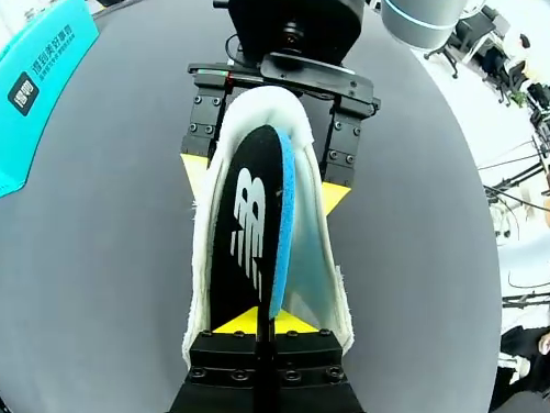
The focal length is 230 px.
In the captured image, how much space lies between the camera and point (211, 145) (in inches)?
5.81

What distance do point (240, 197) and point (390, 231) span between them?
17.0 centimetres

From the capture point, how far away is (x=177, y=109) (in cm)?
23.6

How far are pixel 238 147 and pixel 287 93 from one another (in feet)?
0.12

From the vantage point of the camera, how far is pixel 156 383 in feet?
0.47

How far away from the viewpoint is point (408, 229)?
21.6 centimetres

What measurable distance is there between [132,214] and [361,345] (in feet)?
0.82

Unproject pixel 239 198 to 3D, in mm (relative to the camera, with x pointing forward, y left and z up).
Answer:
(111, 17, 4)

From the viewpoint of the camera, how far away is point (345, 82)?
0.429ft

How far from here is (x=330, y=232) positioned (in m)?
0.21

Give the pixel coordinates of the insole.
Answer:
(253, 214)

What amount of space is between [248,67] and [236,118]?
0.213 ft

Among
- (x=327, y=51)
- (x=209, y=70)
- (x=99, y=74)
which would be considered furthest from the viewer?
(x=99, y=74)

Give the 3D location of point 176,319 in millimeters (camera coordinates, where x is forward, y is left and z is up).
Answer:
(169, 84, -95)

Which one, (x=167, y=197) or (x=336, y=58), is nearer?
(x=336, y=58)

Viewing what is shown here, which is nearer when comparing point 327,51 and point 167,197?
point 327,51

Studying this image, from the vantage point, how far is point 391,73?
0.30 metres

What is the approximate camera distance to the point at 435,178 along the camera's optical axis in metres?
0.24
